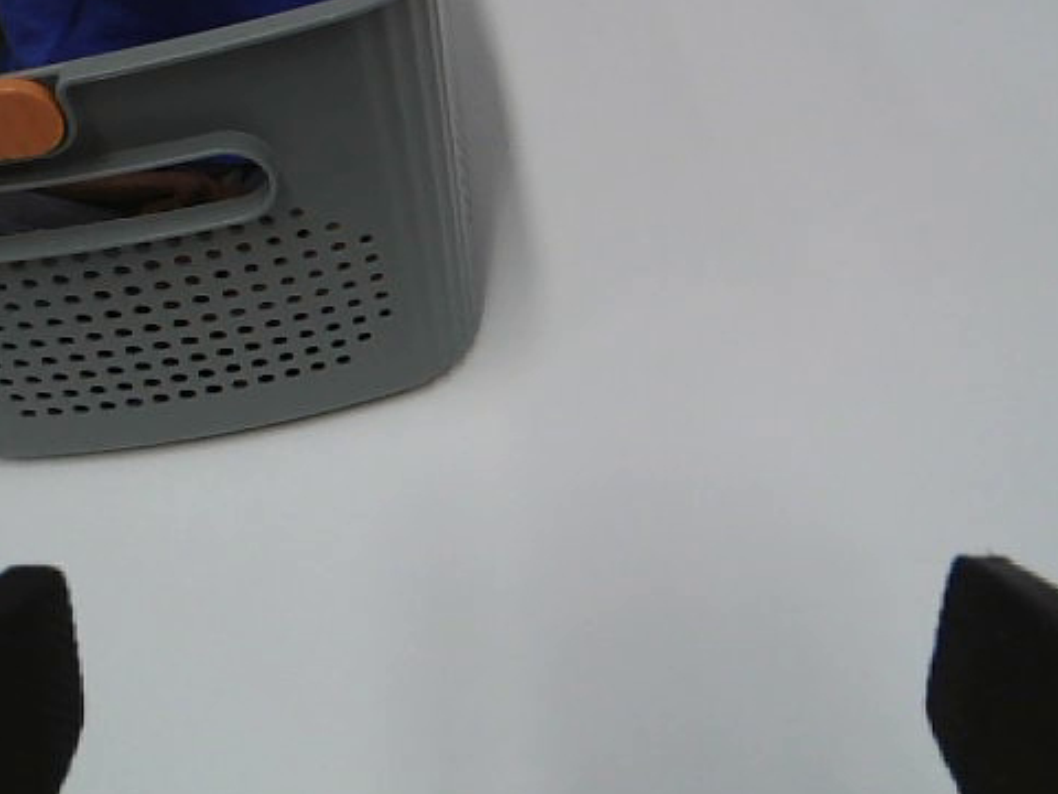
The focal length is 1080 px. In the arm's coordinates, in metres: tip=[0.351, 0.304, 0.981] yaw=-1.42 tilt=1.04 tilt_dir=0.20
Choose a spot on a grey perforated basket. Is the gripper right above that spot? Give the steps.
Grey perforated basket: at (316, 292)
Going straight down, the gripper lands: below the picture
Error right in the picture ~ -0.081 m
Error up in the picture ~ 0.215 m
Picture right, in the arm's axes = (cos(yaw), sin(yaw)) = (cos(-1.42), sin(-1.42)) = (0.150, -0.989)
Picture up, in the arm's axes = (-sin(yaw), cos(yaw)) = (0.989, 0.150)
Move = error right * picture right + error up * picture up = -0.081 * (0.150, -0.989) + 0.215 * (0.989, 0.150) = (0.200, 0.112) m
Goal = tip + move = (0.351, 0.304) + (0.200, 0.112) = (0.551, 0.416) m
Distance to move = sqrt(0.200**2 + 0.112**2) = 0.229 m
Lined up (within 0.02 m)? 0.229 >= 0.02, so no
